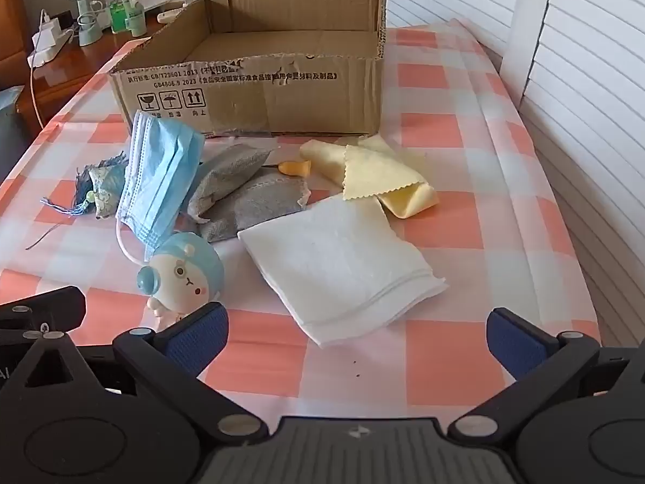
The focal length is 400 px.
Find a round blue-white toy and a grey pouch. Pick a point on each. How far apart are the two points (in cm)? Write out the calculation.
Round blue-white toy: at (182, 275), depth ~ 20.6 cm
Grey pouch: at (271, 194), depth ~ 27.5 cm
Offset in the image plane ~ 6.0 cm
Depth offset = 27.5 - 20.6 = 6.9 cm
Total distance = sqrt(offset in the image plane**2 + depth offset**2) = sqrt(6.0**2 + 6.9**2) = 9.1 cm
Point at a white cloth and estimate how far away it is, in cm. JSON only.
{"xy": [334, 260], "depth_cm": 24.1}
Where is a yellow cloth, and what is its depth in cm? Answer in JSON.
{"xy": [371, 168], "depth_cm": 28.1}
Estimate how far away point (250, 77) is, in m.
0.309
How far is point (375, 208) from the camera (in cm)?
27.8
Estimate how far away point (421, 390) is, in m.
0.199
